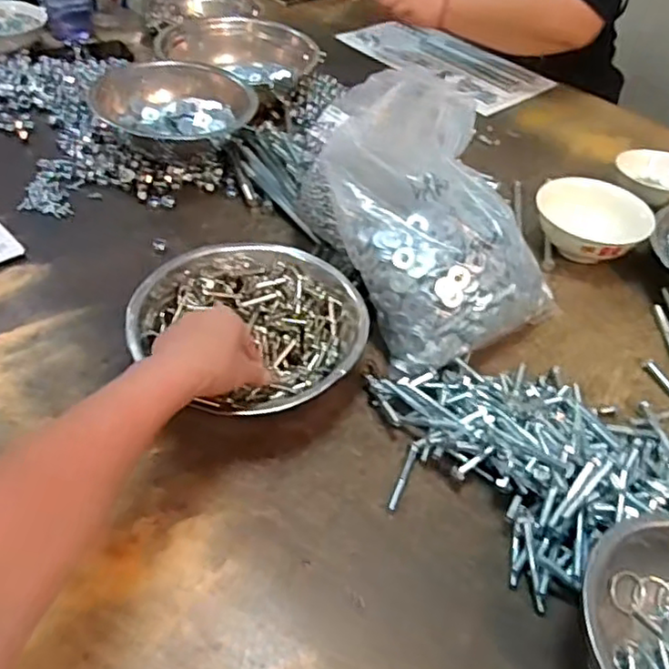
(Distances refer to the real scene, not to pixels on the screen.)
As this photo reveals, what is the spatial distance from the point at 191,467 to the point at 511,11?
99.6 centimetres

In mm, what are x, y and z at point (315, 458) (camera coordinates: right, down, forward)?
(-17, 110, 572)

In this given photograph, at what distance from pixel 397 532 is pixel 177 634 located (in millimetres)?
186

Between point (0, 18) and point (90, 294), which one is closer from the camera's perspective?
point (90, 294)

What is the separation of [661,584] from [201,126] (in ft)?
2.57

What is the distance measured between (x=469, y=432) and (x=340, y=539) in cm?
14.2

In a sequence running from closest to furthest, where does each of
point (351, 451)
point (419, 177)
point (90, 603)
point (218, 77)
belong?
point (90, 603) → point (351, 451) → point (419, 177) → point (218, 77)

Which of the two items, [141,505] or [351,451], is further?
[351,451]

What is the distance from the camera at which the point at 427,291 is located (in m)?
0.62

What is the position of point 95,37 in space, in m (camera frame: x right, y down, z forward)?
(-0.444, -0.550, 1.186)

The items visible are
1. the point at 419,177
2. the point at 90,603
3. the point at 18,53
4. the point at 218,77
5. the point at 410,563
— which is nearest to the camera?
the point at 90,603

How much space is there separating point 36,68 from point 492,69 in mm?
833

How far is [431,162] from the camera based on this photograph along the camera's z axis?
67.1cm

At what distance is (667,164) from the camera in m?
0.94

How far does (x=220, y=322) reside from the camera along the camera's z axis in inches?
19.83

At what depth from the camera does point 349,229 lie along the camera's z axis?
66.9 cm

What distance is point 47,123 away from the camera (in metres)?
0.94

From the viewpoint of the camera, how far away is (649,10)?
6.324ft

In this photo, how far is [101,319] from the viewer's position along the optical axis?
675 mm

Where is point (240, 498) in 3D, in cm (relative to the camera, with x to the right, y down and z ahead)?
(-7.8, 13.7, 53.6)

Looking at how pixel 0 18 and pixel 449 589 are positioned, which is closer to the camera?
pixel 449 589

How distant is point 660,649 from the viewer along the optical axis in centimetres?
47.8

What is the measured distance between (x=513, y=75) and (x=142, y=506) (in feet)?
3.54
